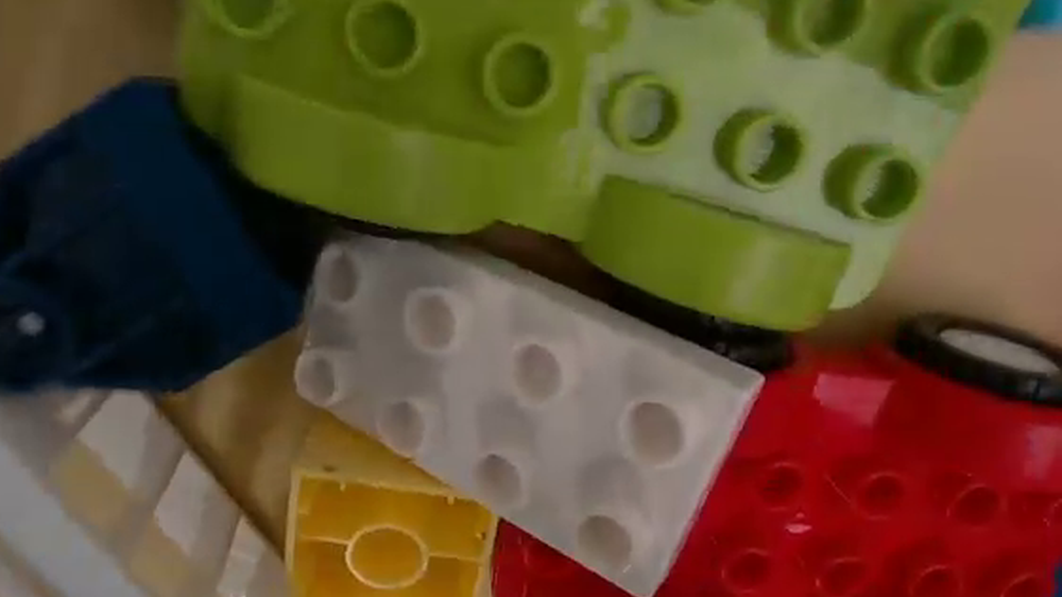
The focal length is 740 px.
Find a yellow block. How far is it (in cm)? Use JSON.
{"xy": [384, 592], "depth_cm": 12.5}
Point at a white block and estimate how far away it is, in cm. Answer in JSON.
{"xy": [514, 392], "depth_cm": 10.0}
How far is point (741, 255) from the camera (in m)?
0.090
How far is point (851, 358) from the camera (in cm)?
11.6
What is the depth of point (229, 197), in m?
0.092
